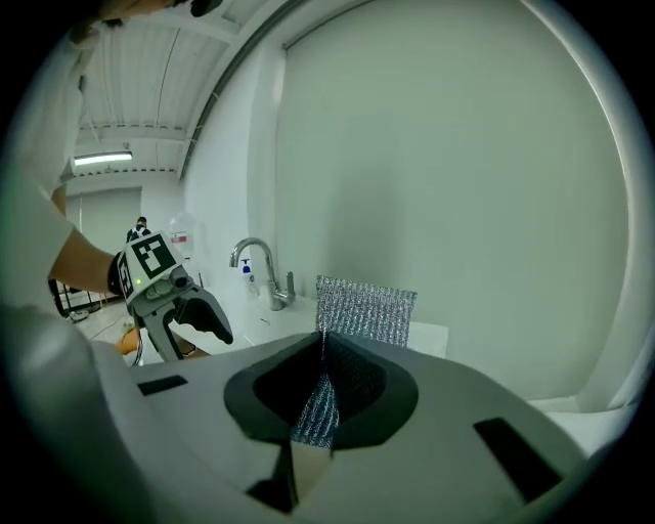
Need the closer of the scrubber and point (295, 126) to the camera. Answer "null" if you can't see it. the scrubber
